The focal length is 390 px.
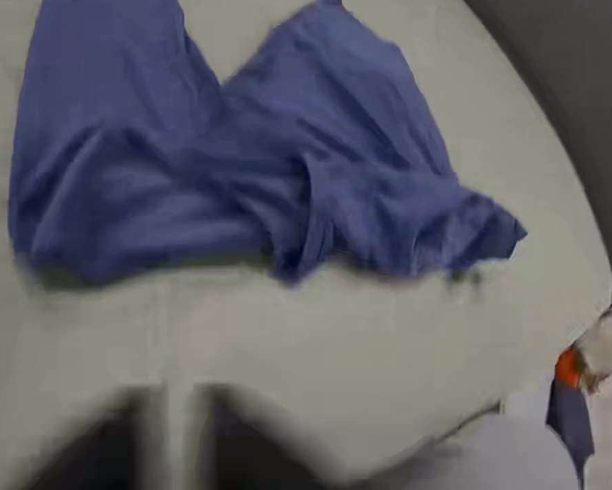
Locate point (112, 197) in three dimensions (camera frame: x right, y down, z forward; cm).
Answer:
(-11.6, -2.8, 21.3)

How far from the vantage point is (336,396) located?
0.268 m

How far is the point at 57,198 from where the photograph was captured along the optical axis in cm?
18.6

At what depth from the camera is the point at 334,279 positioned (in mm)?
302

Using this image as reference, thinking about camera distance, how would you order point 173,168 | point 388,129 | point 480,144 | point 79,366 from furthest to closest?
point 480,144, point 388,129, point 173,168, point 79,366

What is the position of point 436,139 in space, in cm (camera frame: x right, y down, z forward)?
(15.4, -11.4, 43.0)

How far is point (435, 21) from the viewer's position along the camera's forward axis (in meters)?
0.773

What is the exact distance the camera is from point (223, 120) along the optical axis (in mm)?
292

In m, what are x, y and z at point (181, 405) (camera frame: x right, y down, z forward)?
(-0.066, 0.094, 0.205)

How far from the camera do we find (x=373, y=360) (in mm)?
299

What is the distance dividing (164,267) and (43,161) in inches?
4.02

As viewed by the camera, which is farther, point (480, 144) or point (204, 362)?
point (480, 144)

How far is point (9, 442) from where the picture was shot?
142 millimetres

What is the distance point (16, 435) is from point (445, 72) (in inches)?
29.28

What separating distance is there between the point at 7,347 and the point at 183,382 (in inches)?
4.02

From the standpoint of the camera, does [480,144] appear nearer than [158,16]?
No

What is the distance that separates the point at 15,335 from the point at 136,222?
0.100 metres

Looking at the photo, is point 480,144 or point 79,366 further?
point 480,144

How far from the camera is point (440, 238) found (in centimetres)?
36.6

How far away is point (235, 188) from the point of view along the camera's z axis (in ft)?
0.861

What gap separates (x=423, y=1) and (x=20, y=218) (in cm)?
95.9

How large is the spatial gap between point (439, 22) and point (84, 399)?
956 mm

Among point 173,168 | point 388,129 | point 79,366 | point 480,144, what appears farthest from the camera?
point 480,144
